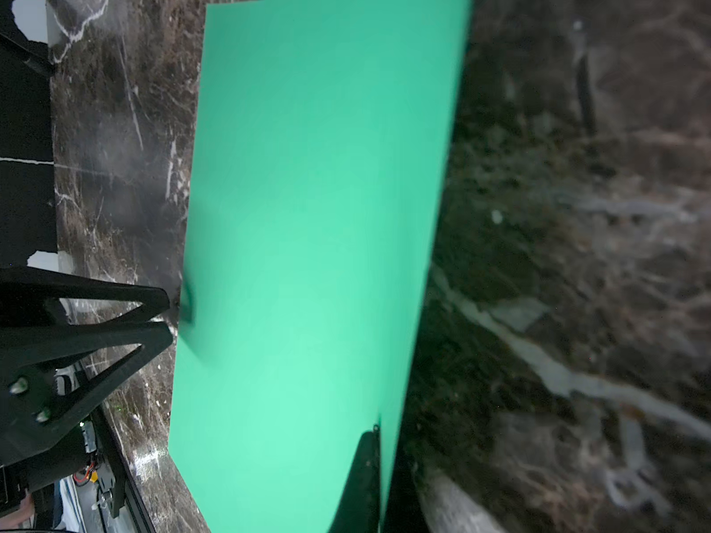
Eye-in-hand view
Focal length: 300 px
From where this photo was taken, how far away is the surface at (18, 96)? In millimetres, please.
The surface at (18, 96) sits about 450 mm away.
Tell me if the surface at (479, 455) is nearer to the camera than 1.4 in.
No.
